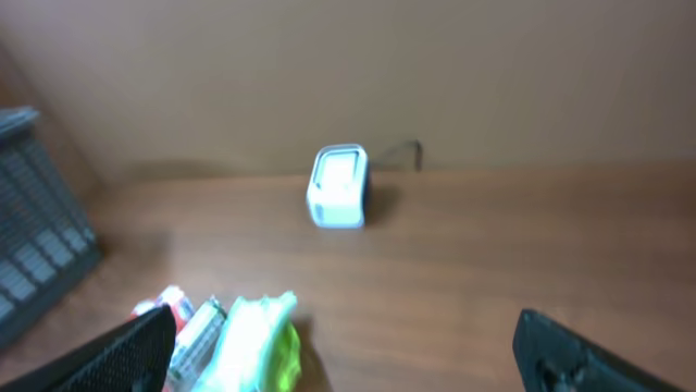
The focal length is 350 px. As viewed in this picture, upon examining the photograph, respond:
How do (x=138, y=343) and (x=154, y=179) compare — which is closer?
(x=138, y=343)

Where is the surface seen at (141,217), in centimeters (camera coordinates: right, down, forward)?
(-44.5, 4.9, 77.0)

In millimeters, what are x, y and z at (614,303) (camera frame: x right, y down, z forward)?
(290, 116, 374)

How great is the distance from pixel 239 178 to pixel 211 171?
94 millimetres

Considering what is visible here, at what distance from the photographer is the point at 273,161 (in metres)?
0.777

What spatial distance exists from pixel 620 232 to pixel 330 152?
433mm

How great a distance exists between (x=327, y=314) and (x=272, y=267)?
0.136 meters

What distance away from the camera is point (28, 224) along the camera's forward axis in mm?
556

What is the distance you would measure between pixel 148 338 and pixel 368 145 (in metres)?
0.617

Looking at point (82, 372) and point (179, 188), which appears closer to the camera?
point (82, 372)

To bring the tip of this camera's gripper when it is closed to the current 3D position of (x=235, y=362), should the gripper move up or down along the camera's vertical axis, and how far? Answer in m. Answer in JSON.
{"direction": "down", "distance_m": 0.139}

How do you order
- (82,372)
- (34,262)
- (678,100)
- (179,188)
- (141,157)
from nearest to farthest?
1. (82,372)
2. (678,100)
3. (34,262)
4. (179,188)
5. (141,157)

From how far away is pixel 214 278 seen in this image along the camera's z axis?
0.552m

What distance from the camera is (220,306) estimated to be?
1.523 ft

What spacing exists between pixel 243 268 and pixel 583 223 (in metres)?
0.497

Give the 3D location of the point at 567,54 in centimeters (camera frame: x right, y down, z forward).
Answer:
(31.3, -19.7, 49.1)

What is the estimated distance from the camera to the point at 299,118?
27.17 inches

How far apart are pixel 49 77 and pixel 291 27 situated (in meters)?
0.668

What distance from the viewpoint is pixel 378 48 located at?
1.850ft

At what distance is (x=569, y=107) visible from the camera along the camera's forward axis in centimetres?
53.0

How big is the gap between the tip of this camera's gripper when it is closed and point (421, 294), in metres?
0.371

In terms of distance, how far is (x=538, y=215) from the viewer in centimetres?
50.6

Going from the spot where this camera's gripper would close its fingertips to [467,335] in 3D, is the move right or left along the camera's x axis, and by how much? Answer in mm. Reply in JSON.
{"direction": "right", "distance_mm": 134}

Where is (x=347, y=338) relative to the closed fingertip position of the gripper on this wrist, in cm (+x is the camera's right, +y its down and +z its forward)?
(0.3, 13.3, 32.0)

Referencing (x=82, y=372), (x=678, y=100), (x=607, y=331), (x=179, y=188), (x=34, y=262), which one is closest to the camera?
(x=82, y=372)

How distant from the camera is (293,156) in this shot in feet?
2.464

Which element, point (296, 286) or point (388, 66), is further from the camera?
point (388, 66)
